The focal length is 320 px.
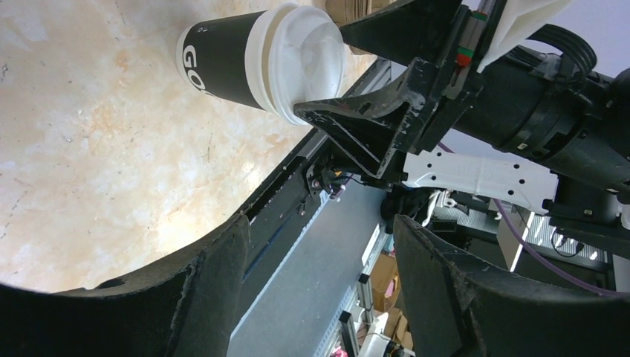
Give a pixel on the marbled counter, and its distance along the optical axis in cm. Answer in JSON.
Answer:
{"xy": [89, 163], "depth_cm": 24.5}

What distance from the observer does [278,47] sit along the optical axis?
0.222m

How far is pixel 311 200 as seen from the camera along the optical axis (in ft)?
1.846

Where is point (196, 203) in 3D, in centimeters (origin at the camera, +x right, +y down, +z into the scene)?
(-13.4, 2.7, 34.7)

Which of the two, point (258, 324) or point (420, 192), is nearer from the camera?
point (258, 324)

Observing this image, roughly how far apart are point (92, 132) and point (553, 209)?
503 millimetres

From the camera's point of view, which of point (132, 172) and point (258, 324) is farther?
point (258, 324)

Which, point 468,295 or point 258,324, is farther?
point 258,324

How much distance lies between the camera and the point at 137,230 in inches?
11.50

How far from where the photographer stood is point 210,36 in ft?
0.849

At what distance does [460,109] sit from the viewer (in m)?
0.162

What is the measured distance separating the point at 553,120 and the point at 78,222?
0.326 meters

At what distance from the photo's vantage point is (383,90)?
6.75 inches

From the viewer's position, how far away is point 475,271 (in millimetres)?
80

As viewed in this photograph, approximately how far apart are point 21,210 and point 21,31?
0.377 ft

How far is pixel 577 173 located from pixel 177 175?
0.319 metres

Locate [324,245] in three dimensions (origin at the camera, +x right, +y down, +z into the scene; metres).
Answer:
(0.008, 0.135, 0.654)

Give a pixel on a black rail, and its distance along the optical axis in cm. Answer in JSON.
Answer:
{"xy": [281, 207], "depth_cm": 49.2}

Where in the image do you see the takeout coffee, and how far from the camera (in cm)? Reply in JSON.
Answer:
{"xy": [223, 56], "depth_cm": 24.8}

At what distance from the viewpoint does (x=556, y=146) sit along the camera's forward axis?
175mm
